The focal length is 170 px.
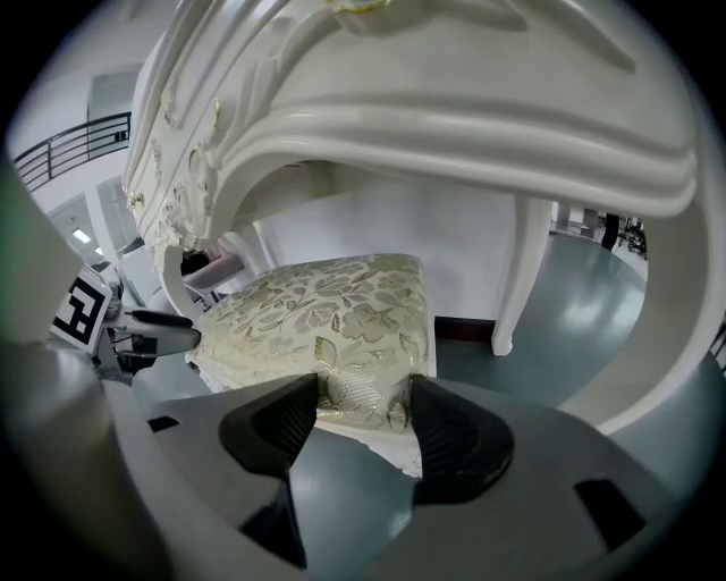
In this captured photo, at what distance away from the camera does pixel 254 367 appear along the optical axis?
0.348 ft

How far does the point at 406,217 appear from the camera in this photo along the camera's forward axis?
1.399 ft

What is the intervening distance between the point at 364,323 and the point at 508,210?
17.49 inches

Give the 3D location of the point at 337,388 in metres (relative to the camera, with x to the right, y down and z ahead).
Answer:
(-0.016, 0.057, 0.093)

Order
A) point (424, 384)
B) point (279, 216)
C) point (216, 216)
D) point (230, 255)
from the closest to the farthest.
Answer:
point (424, 384), point (216, 216), point (279, 216), point (230, 255)

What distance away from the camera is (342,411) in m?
0.09

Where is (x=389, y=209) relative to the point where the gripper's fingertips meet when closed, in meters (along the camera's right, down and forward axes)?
(0.073, -0.277, 0.324)

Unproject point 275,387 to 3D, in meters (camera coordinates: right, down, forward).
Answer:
(-0.043, 0.045, 0.070)

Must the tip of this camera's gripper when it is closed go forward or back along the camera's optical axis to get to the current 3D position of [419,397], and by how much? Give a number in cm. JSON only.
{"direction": "back", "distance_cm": 2.8}

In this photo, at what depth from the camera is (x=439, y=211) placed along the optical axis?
38.5cm

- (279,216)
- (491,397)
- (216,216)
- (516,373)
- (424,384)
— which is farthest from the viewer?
(279,216)

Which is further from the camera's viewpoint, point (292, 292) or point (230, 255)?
point (230, 255)

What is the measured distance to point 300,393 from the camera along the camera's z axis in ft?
0.24

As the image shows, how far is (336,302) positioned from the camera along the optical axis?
0.425 ft

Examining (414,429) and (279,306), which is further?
(279,306)

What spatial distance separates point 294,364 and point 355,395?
45mm

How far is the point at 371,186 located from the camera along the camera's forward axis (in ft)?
1.35

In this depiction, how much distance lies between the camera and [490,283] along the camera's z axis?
1.400 feet

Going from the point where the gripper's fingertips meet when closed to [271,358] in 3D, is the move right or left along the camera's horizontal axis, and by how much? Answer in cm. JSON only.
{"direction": "left", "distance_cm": 5.9}

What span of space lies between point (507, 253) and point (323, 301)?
47.0 centimetres

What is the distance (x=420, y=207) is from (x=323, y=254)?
0.36m

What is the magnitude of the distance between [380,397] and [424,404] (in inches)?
0.96

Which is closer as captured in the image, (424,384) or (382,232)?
(424,384)

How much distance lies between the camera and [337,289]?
140 millimetres

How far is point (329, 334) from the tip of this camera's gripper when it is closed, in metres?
0.03

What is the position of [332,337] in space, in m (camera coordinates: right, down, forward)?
(-0.021, 0.030, 0.110)

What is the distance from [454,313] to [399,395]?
526 mm
